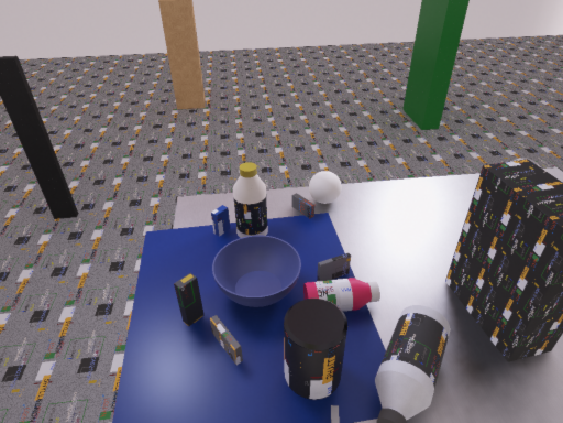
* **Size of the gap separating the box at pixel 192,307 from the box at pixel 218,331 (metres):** 0.034
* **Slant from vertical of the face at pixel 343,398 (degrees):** 90
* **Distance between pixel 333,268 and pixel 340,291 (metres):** 0.069
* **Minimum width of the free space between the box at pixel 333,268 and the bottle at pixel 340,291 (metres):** 0.024
